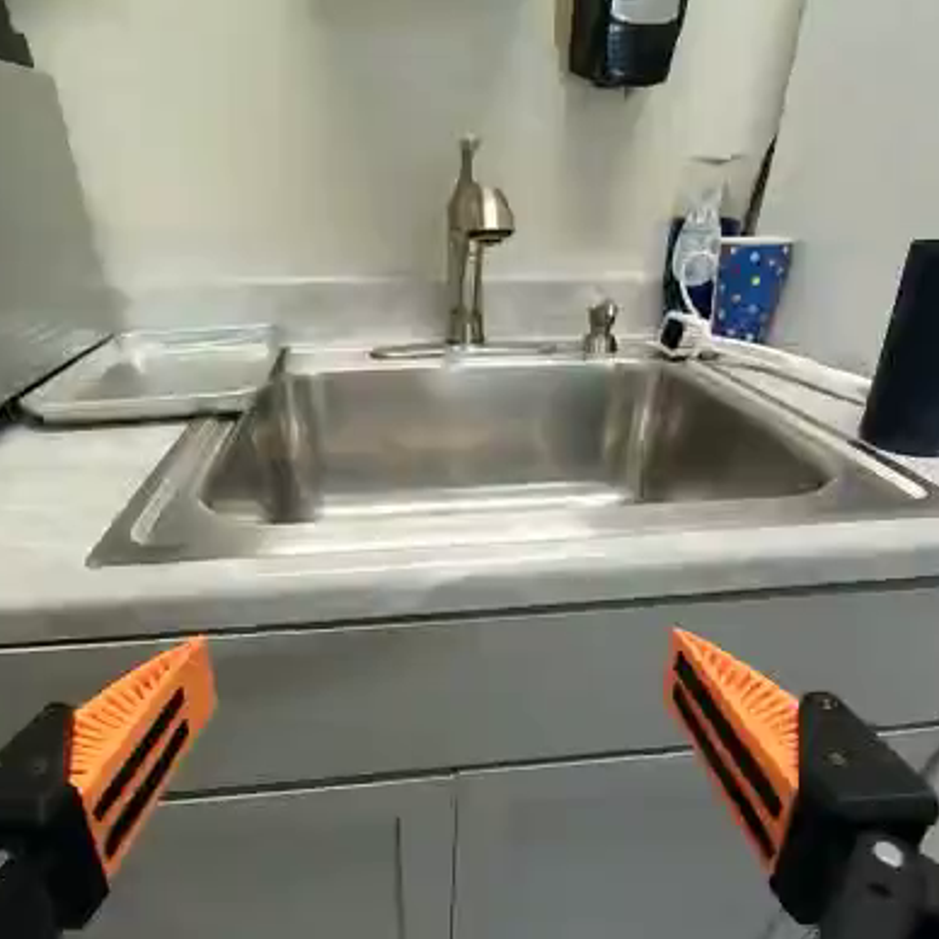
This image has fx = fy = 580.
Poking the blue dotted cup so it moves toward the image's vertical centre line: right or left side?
Right.
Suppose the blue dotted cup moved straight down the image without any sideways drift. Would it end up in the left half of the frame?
No.
